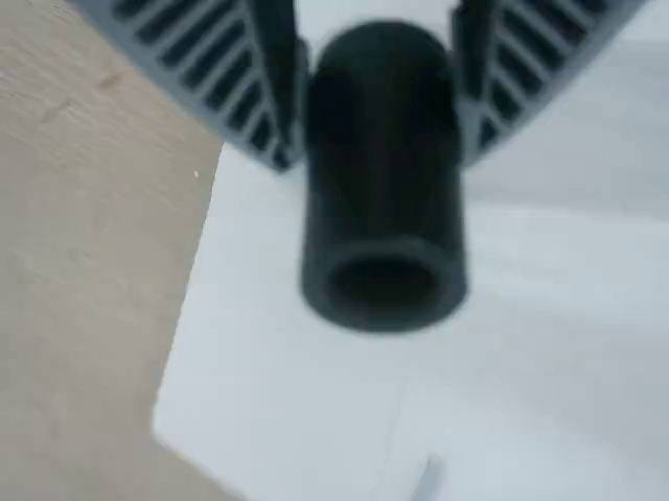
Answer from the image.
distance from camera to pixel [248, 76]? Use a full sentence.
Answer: Pixel [248, 76] lies at roughly 77 millimetres from the camera.
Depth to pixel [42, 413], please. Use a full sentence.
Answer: By my estimate, pixel [42, 413] is 279 millimetres from the camera.
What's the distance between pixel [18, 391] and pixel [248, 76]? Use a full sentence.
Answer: A string stretched from pixel [18, 391] to pixel [248, 76] would measure 285 millimetres.
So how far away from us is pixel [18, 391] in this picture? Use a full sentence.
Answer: Pixel [18, 391] lies at roughly 278 millimetres from the camera.
